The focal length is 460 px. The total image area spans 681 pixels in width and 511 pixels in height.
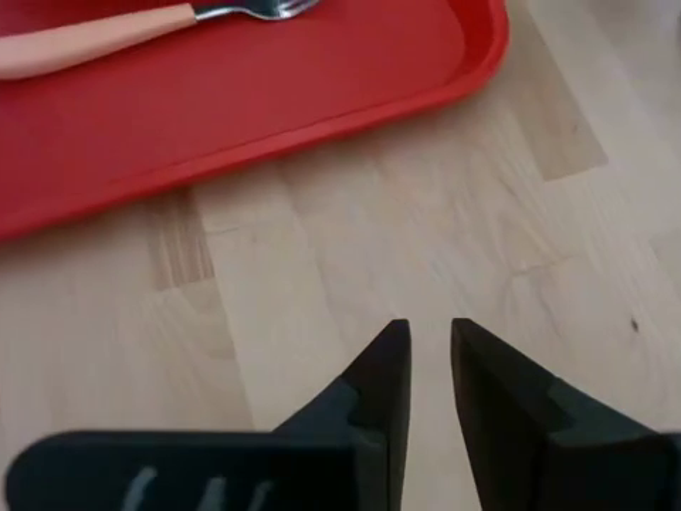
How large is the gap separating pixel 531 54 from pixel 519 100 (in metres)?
0.039

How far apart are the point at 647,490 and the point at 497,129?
0.830ft

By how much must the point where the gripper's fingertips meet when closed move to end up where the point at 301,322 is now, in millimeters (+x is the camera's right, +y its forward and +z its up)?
(-39, 108, -13)

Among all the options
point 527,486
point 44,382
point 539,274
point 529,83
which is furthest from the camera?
point 529,83

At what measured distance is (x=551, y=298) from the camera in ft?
0.752

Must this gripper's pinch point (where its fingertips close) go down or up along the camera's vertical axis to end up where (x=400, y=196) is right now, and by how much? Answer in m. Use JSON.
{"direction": "up", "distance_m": 0.050}

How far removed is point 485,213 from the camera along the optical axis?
0.242 metres

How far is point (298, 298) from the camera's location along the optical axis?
0.718 feet

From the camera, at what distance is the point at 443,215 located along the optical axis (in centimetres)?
24.0

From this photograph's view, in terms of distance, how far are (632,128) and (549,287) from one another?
0.422 ft

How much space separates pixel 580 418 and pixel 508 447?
0.013 m

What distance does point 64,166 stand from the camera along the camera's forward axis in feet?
0.754

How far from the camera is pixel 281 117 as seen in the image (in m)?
0.248

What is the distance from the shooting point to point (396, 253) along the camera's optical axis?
9.06 inches

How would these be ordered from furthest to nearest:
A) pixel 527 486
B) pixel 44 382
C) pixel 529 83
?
1. pixel 529 83
2. pixel 44 382
3. pixel 527 486

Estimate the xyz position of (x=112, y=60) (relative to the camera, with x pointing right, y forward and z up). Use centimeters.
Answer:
(-11.9, 25.1, 10.3)

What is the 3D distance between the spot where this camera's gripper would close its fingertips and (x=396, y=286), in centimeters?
11.7

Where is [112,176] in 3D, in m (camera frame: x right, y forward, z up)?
(-0.109, 0.230, 0.038)

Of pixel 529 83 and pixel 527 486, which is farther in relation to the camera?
pixel 529 83

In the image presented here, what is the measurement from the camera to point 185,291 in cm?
21.6

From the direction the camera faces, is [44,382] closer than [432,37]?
Yes

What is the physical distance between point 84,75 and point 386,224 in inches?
6.82

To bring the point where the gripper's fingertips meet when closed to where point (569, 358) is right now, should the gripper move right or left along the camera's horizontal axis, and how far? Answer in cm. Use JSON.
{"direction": "right", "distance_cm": 9.5}

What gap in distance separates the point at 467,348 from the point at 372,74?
216mm

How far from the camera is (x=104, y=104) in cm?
24.2

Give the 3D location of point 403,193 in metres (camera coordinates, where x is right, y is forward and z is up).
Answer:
(0.034, 0.242, 0.033)
